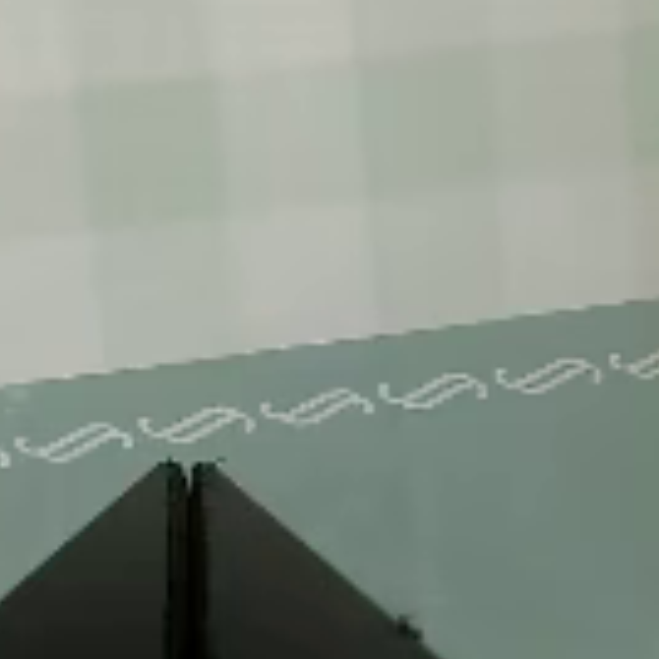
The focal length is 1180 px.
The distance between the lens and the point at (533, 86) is 34.6 centimetres.
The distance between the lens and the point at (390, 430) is 35.1 centimetres.
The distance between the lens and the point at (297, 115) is 33.2 centimetres.
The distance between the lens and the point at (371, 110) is 33.7 centimetres.
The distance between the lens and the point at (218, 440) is 33.9 centimetres.
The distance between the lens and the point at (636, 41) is 35.1 centimetres.
